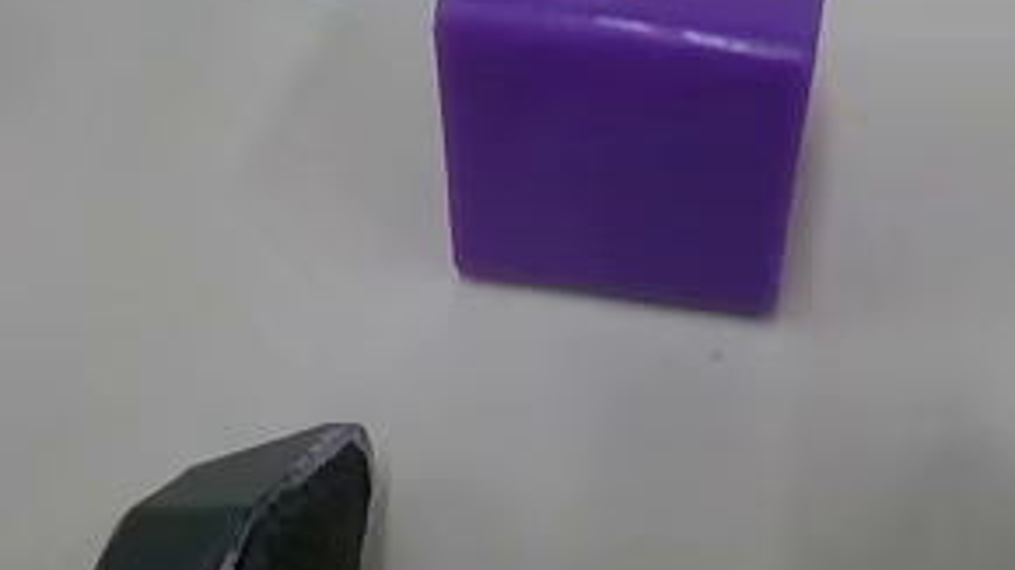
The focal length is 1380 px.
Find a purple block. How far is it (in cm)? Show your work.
Location: (631, 1)
Edge pixels: (439, 47), (806, 96)
Span in the image = sqrt((806 - 439)^2 + (96 - 47)^2) = 370 px
Real span: about 2.8 cm
Depth = focal length * real span / span in the image = 1380 * 2.8 / 370 = 10.4 cm
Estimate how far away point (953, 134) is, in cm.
13.3
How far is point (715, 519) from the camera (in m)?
0.10
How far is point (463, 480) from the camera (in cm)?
10.7
